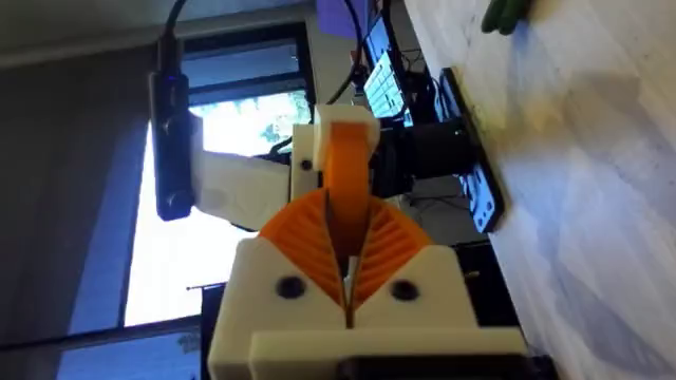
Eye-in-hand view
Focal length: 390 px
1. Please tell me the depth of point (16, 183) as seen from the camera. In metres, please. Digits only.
3.20
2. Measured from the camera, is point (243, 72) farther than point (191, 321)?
yes
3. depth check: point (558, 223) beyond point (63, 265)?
no
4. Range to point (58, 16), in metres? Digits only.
3.70
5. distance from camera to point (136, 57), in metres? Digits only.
4.01
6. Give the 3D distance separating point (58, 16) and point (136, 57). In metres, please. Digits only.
0.72
